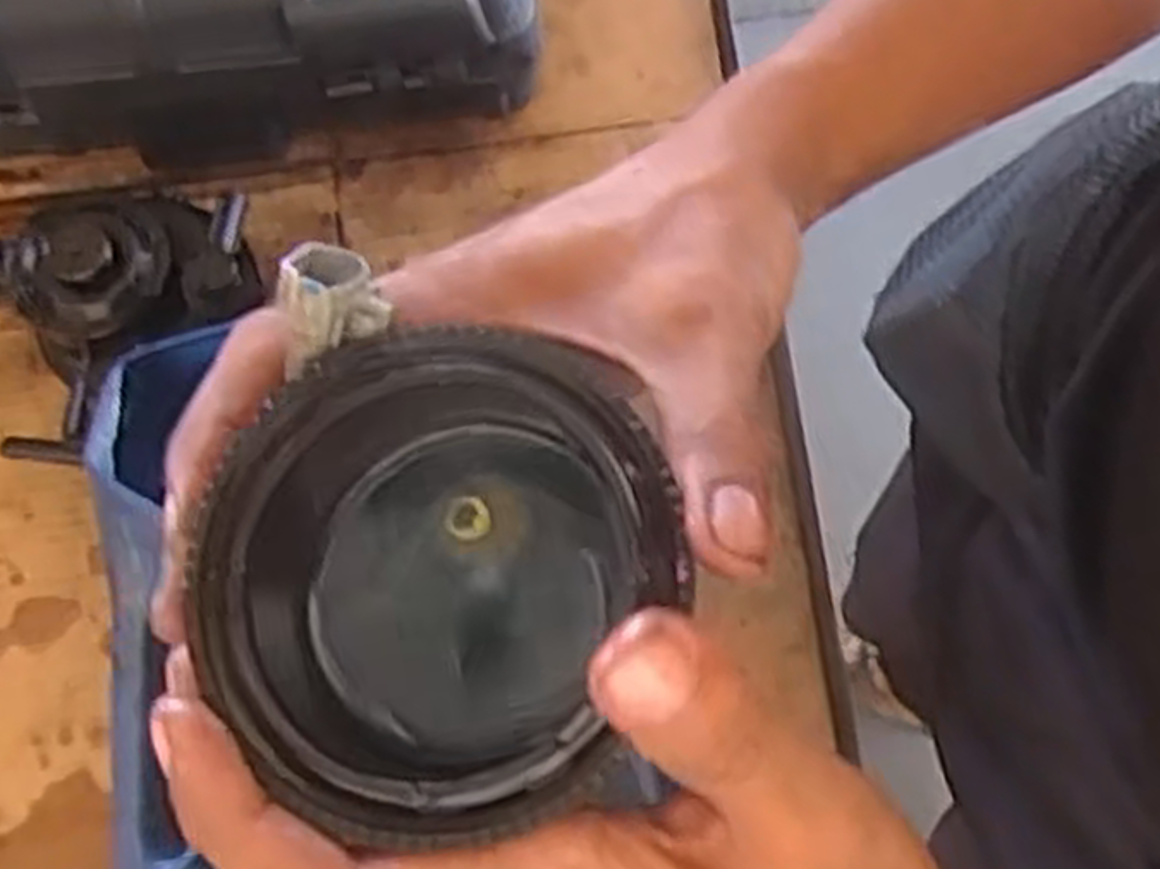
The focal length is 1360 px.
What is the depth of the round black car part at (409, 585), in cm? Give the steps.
Edges: (531, 333), (324, 837)
Real size ≈ 12.3 cm
Size in the image = √((531 − 324)² + (837 − 333)²) = 545 px
Distance = focal length × real size ÷ size in the image = 1360 × 12.3 ÷ 545 = 30.7 cm
